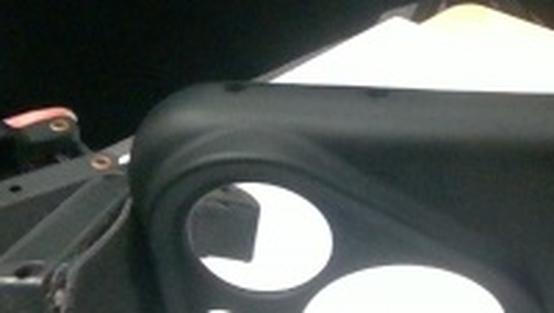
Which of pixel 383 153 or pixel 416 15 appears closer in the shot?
pixel 383 153

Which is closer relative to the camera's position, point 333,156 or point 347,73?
point 333,156

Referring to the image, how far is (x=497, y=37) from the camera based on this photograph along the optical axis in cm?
53.6

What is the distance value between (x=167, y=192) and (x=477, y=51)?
1.534 feet

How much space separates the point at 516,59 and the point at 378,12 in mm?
1041

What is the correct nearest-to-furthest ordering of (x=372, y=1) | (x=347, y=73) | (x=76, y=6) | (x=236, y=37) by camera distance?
(x=347, y=73)
(x=76, y=6)
(x=236, y=37)
(x=372, y=1)

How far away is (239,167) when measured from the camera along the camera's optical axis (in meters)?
0.073

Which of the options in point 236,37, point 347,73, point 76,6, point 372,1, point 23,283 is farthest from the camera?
point 372,1

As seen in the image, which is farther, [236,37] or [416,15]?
[416,15]

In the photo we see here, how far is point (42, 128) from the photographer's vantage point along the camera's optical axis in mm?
185

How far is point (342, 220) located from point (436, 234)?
0.012 meters

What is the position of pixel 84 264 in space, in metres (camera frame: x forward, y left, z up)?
(0.072, 0.022, -0.012)

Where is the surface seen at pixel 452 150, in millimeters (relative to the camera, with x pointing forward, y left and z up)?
(69, -21, 1)

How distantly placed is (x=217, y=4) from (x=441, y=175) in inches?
46.06

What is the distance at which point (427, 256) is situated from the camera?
0.074 metres

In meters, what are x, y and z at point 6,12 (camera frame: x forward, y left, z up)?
(0.966, 0.402, 0.218)

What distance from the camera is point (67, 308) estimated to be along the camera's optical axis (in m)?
0.069

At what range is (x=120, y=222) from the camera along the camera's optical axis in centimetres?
8.0

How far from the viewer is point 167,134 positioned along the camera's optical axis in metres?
0.076

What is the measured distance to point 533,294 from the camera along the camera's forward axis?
0.074 metres

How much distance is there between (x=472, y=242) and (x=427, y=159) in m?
0.013

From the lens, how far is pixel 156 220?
0.079m

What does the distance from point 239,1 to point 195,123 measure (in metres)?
1.192
